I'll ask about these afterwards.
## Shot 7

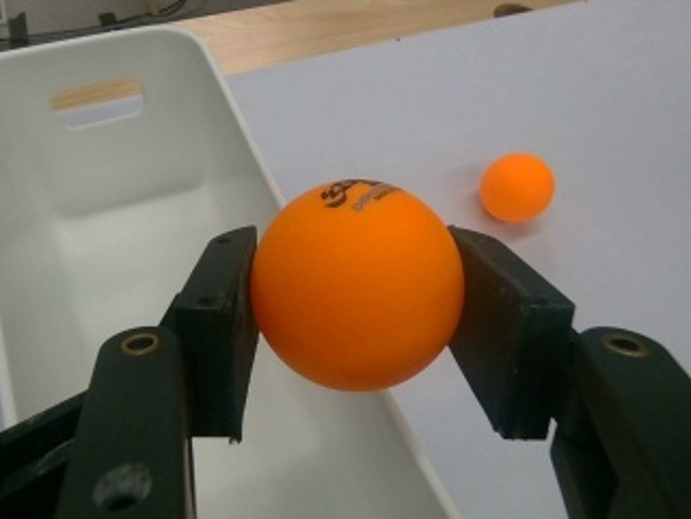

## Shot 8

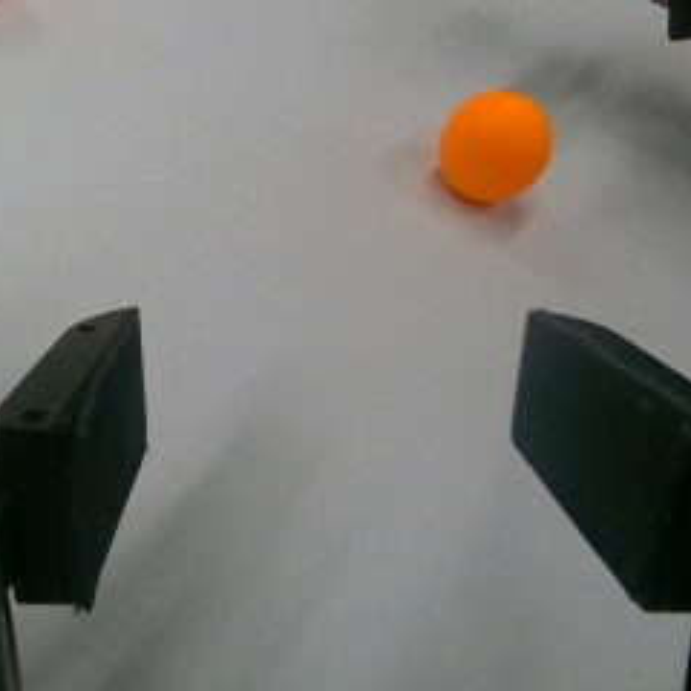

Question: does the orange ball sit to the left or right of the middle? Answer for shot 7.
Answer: Right.

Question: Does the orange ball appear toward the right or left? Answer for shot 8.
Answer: Right.

